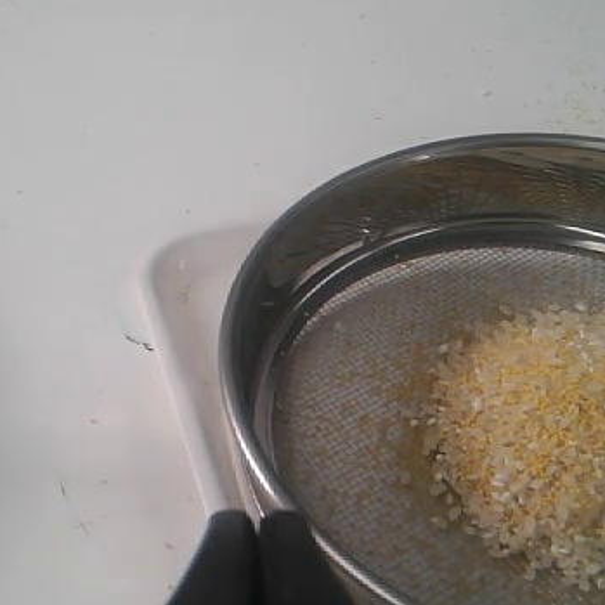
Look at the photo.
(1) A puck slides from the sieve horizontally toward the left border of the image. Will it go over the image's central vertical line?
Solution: yes
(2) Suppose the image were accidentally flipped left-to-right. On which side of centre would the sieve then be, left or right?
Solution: left
